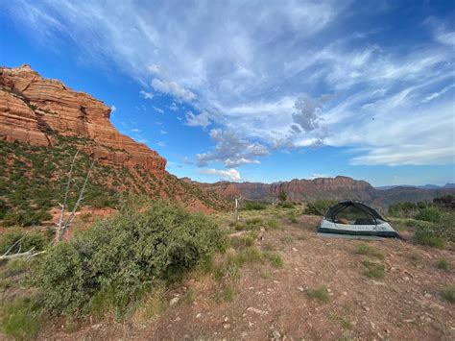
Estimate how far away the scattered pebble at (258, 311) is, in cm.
384.1
